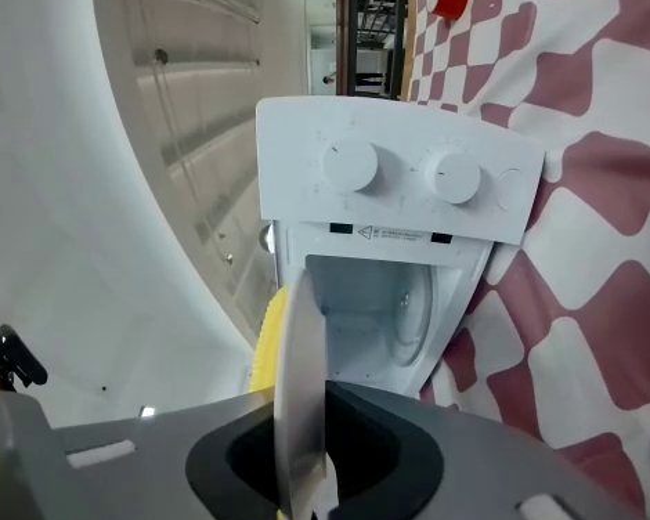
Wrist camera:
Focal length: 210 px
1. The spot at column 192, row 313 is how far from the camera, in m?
2.150 meters.
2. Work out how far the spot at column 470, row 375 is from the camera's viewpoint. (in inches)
8.7 inches.
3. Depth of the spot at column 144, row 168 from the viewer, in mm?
992 millimeters.
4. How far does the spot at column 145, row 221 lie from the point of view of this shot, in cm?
124.5 centimeters.
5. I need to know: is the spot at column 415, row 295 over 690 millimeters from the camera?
No.
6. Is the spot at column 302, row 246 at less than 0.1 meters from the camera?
No.
